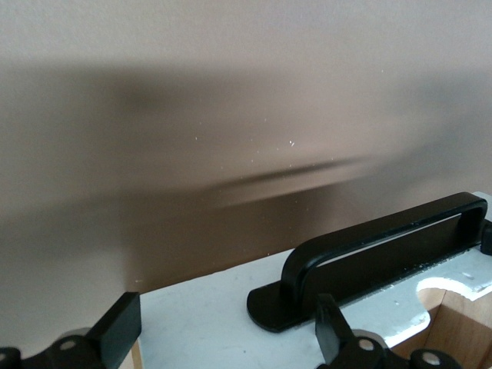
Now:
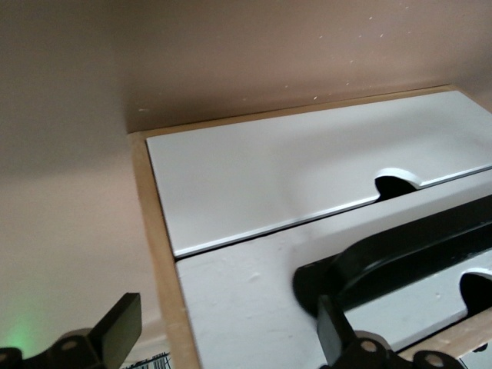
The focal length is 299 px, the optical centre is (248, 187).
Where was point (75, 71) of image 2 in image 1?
[93, 264]
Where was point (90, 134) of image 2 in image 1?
[97, 304]
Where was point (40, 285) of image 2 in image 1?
out of view
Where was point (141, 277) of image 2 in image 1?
out of view
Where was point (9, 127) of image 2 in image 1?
[39, 307]
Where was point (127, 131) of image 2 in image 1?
hidden
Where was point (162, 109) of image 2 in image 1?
[152, 280]
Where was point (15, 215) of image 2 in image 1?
out of view
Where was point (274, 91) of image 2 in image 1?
[235, 256]
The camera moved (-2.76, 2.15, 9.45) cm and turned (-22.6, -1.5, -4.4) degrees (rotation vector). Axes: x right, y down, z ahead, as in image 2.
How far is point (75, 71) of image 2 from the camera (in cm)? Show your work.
Match in image 1: (93, 264)
Lens distortion: small
Corrected for the turn = (93, 264) rotated by (22.6, 1.5, 4.4) degrees = (104, 133)
Shift in y = 133 - 71 = 62 px
Pixels from centre = 133 - 187 = -54 px
Depth = (focal length · move down - pixels from centre · move ahead) / shift = (299 · 2.15 - (-54) · 9.45) / 62 = (642.85 - (-510.3)) / 62 = 1153.15 / 62 = 18.6 cm
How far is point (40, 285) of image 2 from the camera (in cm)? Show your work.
Match in image 1: out of view, so can't triangulate
Estimated depth ≈ 32.1 cm
